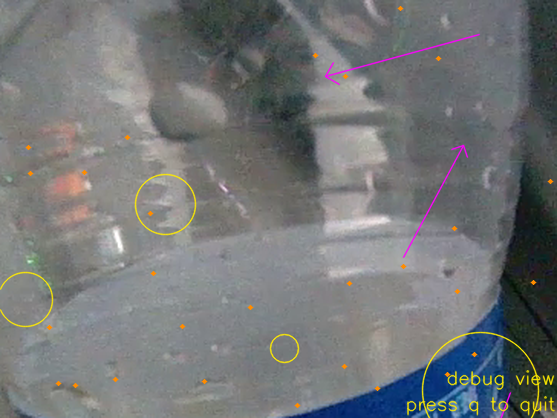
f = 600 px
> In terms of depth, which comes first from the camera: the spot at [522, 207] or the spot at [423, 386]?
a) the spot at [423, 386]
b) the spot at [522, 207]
a) the spot at [423, 386]
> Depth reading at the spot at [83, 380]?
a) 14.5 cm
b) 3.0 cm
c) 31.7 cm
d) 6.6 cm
d) 6.6 cm
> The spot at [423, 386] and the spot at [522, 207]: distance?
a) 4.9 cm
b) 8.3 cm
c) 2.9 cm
a) 4.9 cm
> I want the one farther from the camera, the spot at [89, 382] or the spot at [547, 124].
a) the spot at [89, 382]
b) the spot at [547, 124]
b) the spot at [547, 124]
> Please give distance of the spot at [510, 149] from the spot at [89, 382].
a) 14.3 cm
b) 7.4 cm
b) 7.4 cm
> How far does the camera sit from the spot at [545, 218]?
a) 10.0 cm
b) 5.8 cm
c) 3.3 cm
a) 10.0 cm
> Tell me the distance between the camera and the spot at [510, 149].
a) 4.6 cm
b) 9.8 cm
b) 9.8 cm
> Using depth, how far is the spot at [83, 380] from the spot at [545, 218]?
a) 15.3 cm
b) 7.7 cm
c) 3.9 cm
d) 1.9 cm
b) 7.7 cm
